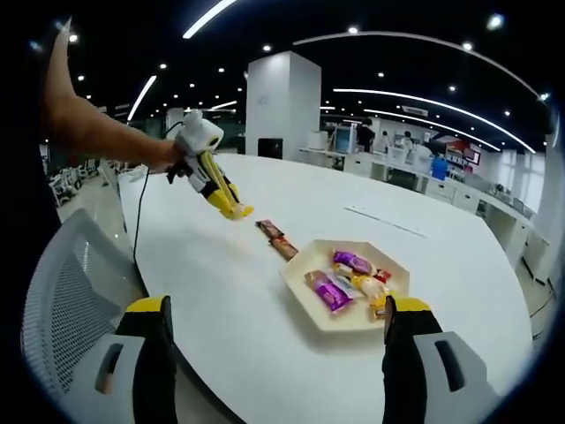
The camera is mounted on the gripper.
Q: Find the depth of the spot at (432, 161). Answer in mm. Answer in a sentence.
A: The estimated depth of the spot at (432, 161) from the camera is 1686mm.
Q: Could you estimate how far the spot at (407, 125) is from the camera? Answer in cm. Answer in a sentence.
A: From the viewpoint of this photo, the spot at (407, 125) is 467.5cm away.
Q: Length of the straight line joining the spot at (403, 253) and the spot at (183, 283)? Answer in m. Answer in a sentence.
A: A straight line from the spot at (403, 253) to the spot at (183, 283) would be 0.454m long.
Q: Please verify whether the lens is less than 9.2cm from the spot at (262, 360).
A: Nope.
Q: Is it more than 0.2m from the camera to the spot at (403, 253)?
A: Yep.
